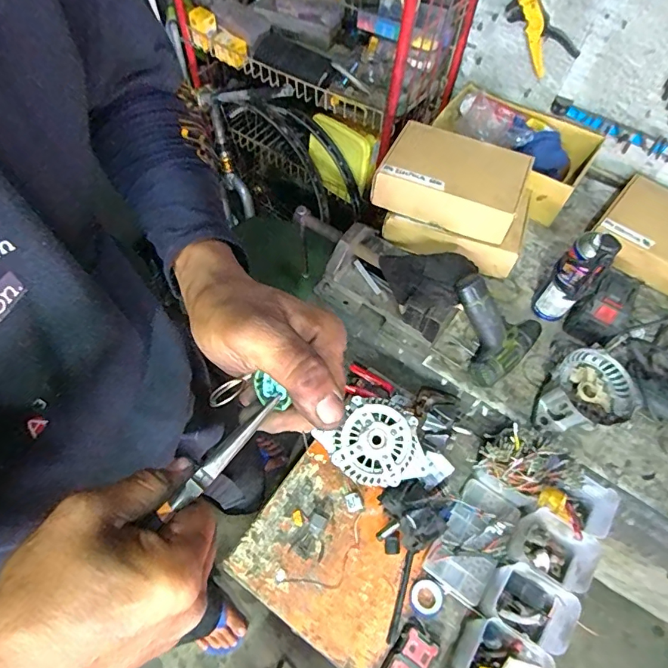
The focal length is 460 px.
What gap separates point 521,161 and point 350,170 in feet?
1.552

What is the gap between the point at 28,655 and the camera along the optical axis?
18.0 centimetres

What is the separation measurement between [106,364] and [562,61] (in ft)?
3.670

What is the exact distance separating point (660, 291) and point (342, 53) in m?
0.952

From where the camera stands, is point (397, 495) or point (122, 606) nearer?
point (122, 606)

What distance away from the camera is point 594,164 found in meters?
1.121

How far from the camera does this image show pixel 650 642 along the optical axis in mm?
1168

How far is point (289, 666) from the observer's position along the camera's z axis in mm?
1101

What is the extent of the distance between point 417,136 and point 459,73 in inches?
13.47

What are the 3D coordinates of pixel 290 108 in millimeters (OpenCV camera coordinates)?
(-116, -597, 1217)

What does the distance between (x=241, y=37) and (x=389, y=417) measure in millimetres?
1064

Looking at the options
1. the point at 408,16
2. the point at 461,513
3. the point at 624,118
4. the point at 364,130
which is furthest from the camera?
the point at 364,130

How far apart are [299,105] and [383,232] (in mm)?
500

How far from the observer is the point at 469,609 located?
73.7 cm

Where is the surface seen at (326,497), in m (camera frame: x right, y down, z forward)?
(-0.013, 0.289, 0.810)

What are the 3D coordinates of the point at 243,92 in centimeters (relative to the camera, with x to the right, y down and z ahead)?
(-24.0, -63.7, 121.1)

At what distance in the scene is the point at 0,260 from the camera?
0.750 ft

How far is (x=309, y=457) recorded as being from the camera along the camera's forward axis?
843 millimetres

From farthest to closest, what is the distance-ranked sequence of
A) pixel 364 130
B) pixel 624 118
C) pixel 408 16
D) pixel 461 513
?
1. pixel 364 130
2. pixel 624 118
3. pixel 408 16
4. pixel 461 513

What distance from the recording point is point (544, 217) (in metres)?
1.038

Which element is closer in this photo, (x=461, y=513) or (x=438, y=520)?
(x=438, y=520)

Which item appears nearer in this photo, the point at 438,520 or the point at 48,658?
the point at 48,658

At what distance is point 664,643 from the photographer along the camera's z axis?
1.168 meters
